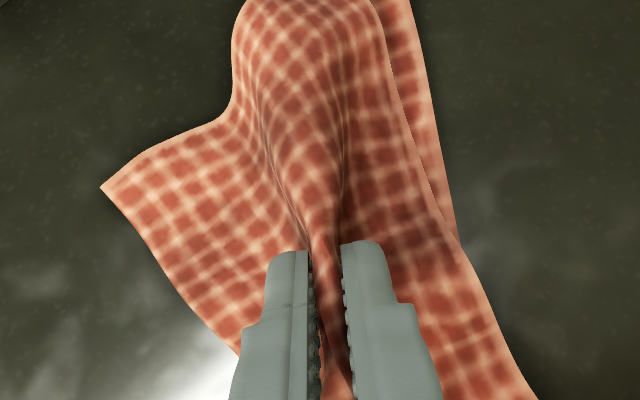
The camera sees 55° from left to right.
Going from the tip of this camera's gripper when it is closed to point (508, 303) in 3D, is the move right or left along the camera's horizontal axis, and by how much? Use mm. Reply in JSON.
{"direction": "right", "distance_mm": 55}

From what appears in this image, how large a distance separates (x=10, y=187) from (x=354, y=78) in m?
0.124

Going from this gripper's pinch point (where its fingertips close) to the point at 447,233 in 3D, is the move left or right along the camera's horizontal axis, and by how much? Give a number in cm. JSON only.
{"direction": "right", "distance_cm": 3.6}

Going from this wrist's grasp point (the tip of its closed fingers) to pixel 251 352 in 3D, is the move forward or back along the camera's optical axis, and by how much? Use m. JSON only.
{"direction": "back", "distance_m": 0.048}

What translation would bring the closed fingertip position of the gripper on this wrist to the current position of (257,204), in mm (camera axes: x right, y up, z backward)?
(-22, 19, -26)

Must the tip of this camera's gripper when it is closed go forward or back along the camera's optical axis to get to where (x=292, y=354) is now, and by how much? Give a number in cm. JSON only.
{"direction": "back", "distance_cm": 5.0}

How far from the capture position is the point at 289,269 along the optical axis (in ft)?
0.499

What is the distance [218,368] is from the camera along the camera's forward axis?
18.6 cm

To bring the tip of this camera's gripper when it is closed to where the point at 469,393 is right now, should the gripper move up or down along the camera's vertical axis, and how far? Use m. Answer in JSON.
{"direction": "down", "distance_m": 0.034}

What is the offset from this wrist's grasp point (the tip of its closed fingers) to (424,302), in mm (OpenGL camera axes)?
(27, -9, -5)

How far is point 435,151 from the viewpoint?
0.199 meters

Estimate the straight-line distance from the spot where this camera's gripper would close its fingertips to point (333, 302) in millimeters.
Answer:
21

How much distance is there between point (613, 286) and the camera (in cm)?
18.4

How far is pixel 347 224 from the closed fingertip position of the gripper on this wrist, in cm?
2.1

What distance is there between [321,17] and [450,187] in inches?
2.71

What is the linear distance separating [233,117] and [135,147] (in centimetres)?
3.7

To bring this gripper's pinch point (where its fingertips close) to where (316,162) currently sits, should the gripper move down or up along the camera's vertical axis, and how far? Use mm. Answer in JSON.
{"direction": "up", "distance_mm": 30}

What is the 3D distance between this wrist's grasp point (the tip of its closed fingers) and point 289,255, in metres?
0.014

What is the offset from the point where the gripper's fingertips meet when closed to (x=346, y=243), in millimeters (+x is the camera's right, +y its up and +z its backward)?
(6, 7, -13)

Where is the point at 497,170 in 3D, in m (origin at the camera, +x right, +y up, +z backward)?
(0.058, 0.010, -0.199)
